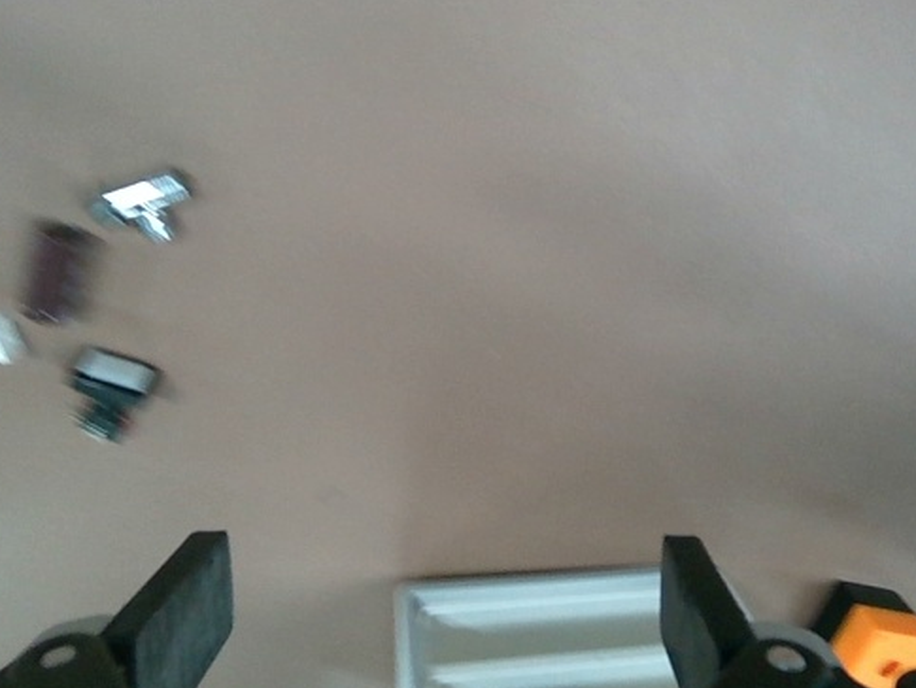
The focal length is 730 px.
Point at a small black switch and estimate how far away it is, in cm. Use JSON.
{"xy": [112, 386], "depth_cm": 49.4}
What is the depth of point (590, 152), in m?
0.503
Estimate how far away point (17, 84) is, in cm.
44.0
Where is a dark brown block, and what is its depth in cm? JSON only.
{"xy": [57, 271], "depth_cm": 46.5}
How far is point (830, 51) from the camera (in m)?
0.499
